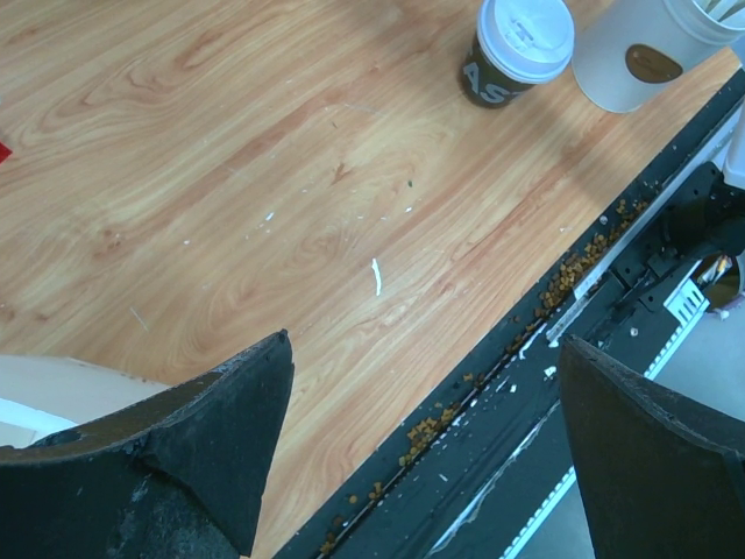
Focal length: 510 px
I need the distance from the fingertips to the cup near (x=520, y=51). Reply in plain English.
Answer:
Approximately 34.6 centimetres.
